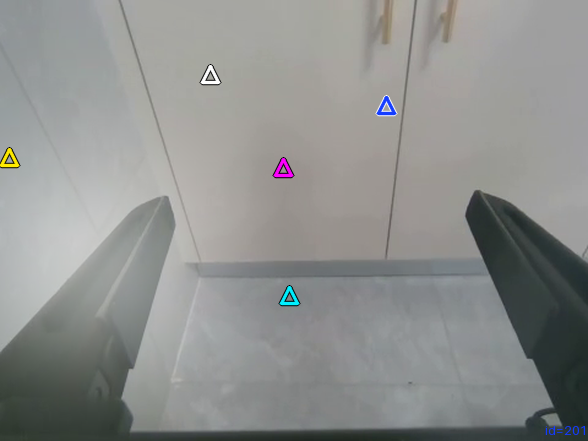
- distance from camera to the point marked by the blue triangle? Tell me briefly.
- Somewhere near 603 mm.
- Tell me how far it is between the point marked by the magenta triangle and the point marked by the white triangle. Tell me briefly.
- Estimated: 190 mm.
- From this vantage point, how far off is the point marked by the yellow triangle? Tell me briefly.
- Depth: 383 mm.
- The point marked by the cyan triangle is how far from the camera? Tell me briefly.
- Maybe 909 mm.
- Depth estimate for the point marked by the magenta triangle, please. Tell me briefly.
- About 683 mm from the camera.
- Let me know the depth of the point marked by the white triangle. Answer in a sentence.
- Its depth is about 579 mm.
